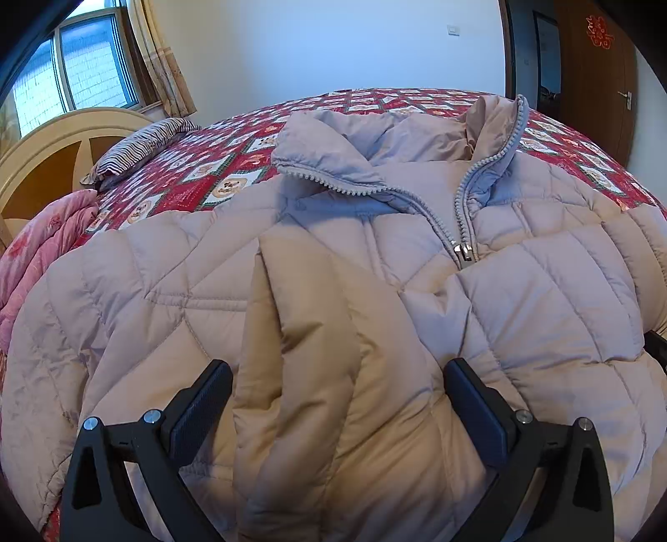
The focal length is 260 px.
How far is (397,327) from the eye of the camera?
84 mm

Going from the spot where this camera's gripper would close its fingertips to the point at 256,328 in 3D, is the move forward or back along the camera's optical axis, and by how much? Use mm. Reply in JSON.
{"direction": "back", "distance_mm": 48}

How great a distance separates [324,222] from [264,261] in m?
0.080

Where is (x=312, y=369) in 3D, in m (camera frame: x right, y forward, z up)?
(-0.006, 0.066, -0.022)

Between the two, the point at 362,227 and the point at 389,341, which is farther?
the point at 362,227

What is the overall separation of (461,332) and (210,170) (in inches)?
17.70

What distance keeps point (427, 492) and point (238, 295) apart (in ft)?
0.348

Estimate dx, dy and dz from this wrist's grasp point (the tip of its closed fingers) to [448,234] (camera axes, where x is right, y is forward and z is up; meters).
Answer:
(0.069, 0.015, 0.067)

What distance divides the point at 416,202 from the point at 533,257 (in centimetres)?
8.6

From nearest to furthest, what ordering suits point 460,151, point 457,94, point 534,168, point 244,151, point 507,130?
1. point 507,130
2. point 534,168
3. point 460,151
4. point 244,151
5. point 457,94

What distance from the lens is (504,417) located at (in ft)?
0.193

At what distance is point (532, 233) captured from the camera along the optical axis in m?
0.133

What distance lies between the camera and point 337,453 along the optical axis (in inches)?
2.48

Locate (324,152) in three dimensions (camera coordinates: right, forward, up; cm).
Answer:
(-0.8, 15.1, 8.8)

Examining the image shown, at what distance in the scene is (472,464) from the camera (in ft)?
0.198

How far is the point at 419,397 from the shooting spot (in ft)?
0.245

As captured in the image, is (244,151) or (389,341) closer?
(389,341)

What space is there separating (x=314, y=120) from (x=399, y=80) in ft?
6.230

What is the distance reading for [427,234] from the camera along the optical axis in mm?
144

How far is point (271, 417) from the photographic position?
0.073 metres

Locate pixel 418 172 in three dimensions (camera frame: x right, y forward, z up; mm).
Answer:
(70, 194, 97)

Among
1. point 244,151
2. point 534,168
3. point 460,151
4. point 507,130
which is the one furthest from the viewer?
point 244,151

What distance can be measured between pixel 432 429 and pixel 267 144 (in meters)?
0.497

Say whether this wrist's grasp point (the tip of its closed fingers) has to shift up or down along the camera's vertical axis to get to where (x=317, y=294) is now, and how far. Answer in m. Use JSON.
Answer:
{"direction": "up", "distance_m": 0.033}

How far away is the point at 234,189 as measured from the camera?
1.011 feet

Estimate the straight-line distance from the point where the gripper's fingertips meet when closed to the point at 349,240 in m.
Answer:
0.063
